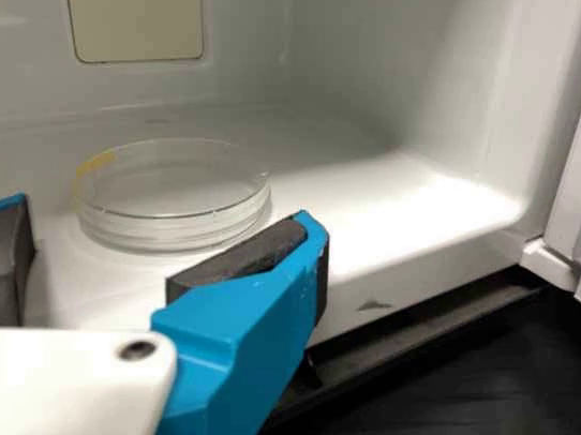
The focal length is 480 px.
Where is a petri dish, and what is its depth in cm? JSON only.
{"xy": [166, 194], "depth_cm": 26.1}
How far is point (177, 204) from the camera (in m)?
0.253
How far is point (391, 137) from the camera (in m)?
0.352
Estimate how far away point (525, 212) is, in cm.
26.7
